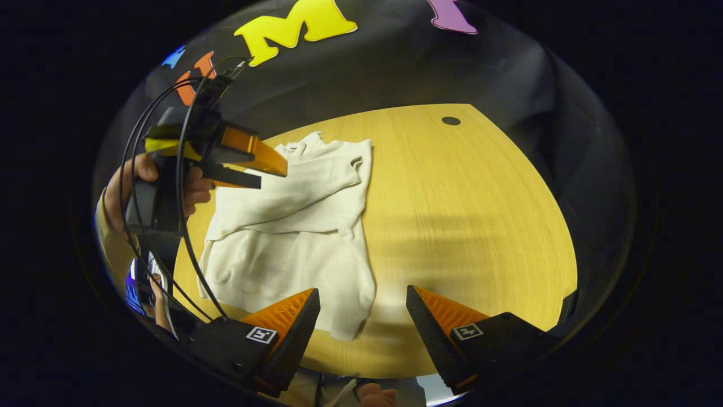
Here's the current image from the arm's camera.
Input: Quick one: depth of the point at (353, 334)?
Options: 0.19 m | 0.11 m | 0.53 m | 0.32 m
Output: 0.19 m
Input: Does the point at (513, 234) lie farther from the camera than the point at (272, 204)?
Options: Yes | No
Output: No
Input: How far is the point at (222, 290) from where the picture was taken?
Options: 0.26 m | 0.53 m | 0.13 m | 0.06 m
Output: 0.26 m
